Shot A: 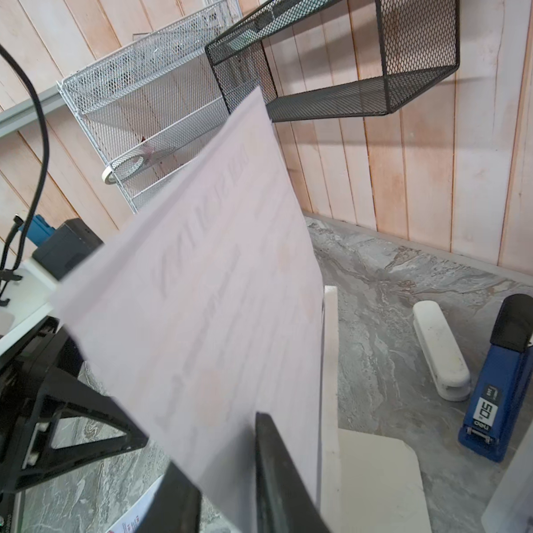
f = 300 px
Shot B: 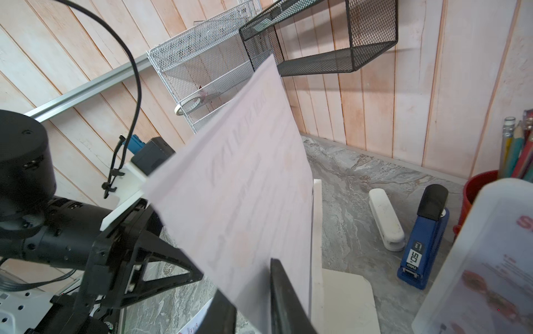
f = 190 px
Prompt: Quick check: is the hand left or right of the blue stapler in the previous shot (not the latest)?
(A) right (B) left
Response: B

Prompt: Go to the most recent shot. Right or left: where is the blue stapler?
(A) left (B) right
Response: B

